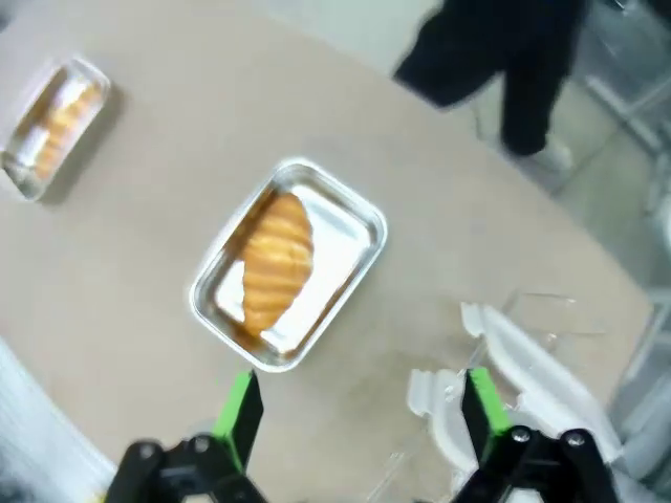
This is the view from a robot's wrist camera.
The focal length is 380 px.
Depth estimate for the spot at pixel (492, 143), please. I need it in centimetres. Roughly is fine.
131 centimetres
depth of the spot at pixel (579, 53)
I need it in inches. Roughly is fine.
53 inches
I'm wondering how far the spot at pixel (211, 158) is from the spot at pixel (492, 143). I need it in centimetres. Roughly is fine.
121 centimetres
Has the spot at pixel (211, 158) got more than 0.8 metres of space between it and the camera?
no
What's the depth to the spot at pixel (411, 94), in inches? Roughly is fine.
16 inches
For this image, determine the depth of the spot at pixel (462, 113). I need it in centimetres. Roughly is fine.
132 centimetres
